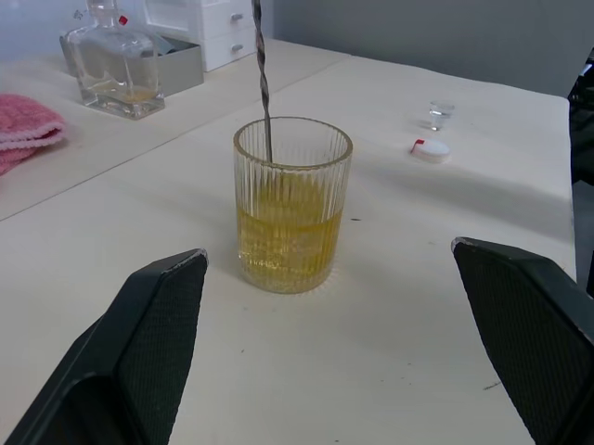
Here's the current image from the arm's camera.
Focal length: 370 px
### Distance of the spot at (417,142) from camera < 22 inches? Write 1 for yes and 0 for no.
1

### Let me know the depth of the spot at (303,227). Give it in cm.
21.1 centimeters.

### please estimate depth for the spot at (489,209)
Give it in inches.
13.0 inches.

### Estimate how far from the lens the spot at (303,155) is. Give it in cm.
24.4 centimeters.

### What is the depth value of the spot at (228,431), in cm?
16.8 centimeters.

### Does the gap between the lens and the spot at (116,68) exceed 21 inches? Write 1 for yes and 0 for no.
0

